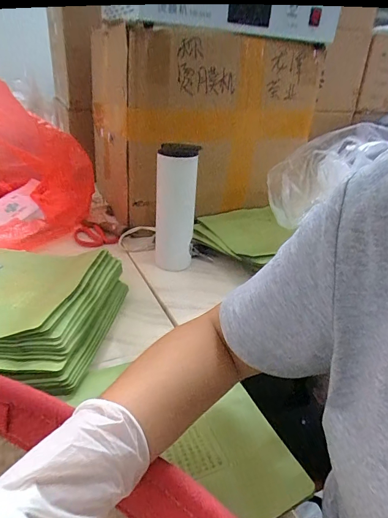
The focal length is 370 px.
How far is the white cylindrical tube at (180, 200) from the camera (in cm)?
64.0
